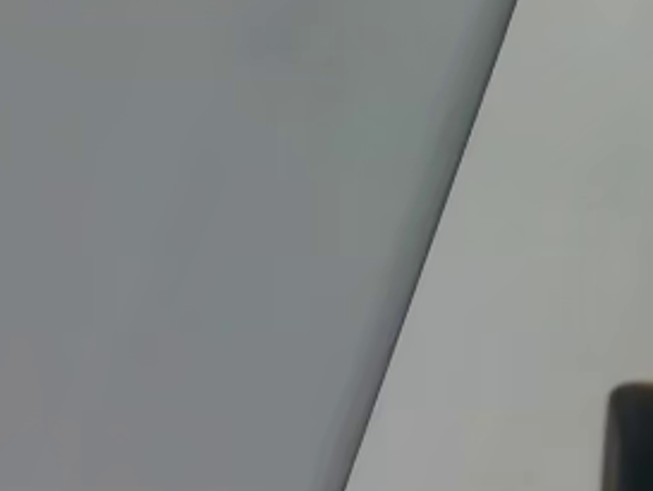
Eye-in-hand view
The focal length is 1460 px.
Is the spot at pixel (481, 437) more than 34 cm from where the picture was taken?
yes

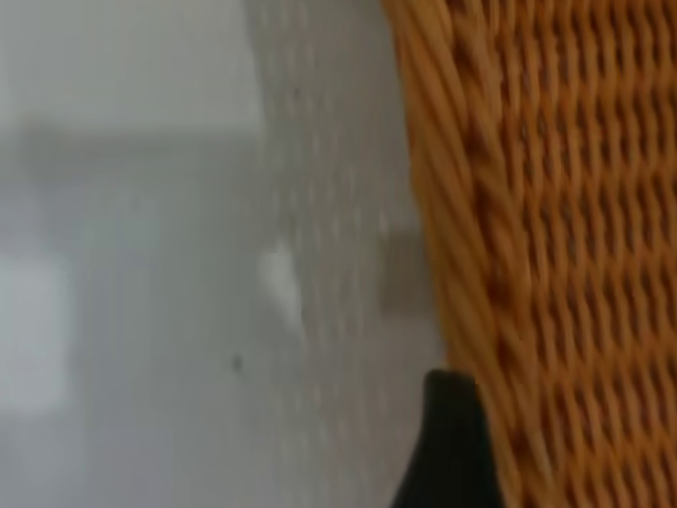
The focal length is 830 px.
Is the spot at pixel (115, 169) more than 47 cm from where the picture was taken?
no

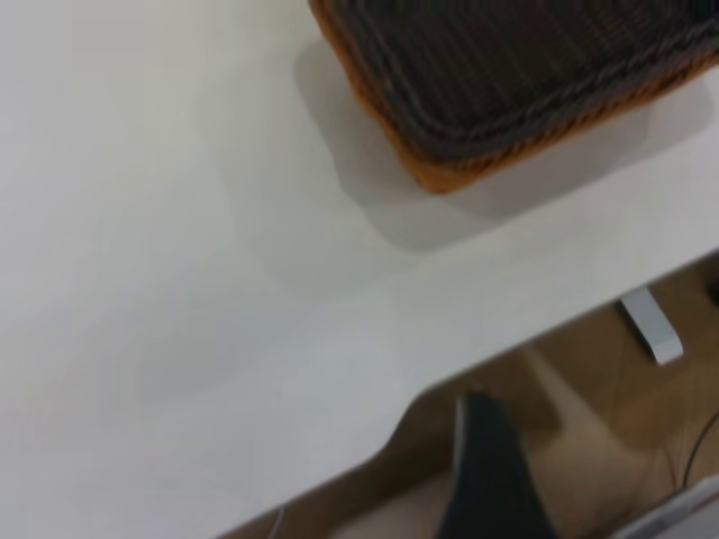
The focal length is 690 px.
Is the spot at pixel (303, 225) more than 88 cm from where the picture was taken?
no

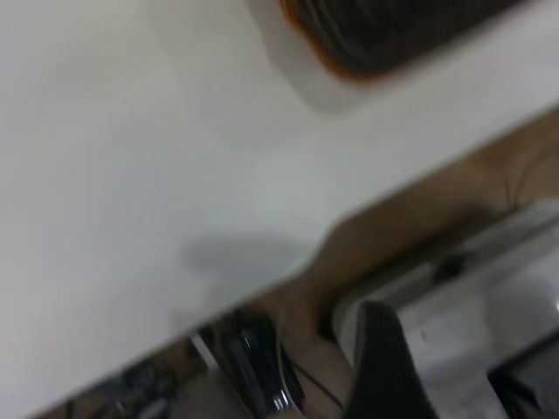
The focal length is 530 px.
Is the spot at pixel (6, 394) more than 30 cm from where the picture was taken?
yes

